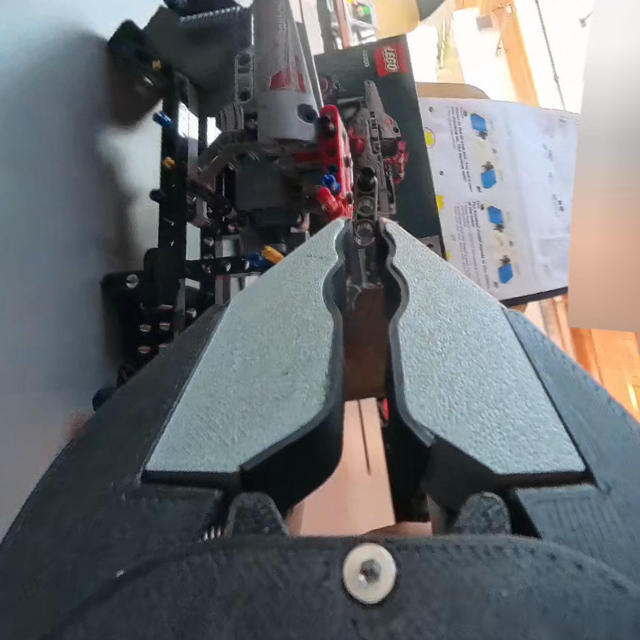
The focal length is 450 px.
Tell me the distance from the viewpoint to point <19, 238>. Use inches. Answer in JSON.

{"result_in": 6}

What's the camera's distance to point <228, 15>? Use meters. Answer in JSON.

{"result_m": 0.18}

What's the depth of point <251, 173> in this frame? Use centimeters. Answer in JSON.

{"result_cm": 21}

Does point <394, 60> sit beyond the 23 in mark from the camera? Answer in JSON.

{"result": false}

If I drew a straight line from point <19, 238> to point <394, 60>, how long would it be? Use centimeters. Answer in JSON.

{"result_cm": 38}

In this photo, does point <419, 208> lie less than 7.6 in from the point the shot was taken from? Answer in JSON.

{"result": false}

